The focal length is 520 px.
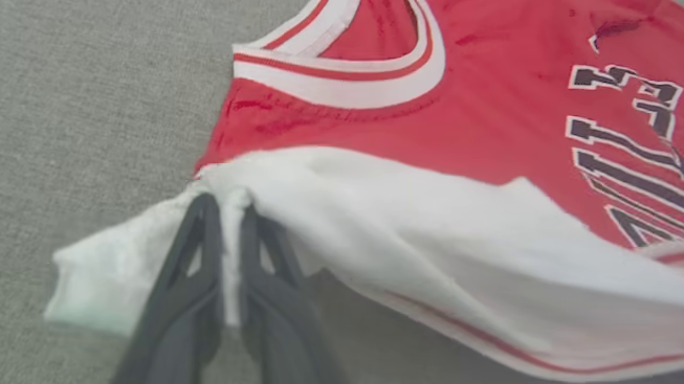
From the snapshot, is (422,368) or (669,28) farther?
(669,28)

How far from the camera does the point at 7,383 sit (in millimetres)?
128

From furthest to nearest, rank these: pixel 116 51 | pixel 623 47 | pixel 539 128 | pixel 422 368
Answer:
1. pixel 623 47
2. pixel 539 128
3. pixel 116 51
4. pixel 422 368

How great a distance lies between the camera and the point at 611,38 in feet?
1.062

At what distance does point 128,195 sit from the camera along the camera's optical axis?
0.548 feet

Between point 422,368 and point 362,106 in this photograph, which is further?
point 362,106

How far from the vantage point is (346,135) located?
0.690ft

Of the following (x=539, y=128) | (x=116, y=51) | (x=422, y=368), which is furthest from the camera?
(x=539, y=128)

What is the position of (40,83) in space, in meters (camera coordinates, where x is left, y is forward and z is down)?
(0.116, 0.180, -0.043)

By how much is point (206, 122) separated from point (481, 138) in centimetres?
11.9

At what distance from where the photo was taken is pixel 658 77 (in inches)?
12.21

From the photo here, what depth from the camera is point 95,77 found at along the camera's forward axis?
19.0 centimetres

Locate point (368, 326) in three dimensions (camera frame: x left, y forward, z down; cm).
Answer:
(-0.8, 17.3, 4.4)

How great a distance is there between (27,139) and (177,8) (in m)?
0.101

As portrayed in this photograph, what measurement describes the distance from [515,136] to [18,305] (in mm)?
208

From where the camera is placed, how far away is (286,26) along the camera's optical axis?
245 millimetres

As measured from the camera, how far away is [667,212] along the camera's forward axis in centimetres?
23.9

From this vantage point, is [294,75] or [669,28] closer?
[294,75]

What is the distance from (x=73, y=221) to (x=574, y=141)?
215mm

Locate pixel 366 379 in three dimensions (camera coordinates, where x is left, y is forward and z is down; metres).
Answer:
(-0.007, 0.164, 0.058)

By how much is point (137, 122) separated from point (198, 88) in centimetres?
3.2

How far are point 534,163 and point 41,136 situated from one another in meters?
0.199

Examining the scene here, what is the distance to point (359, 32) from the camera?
0.854 ft
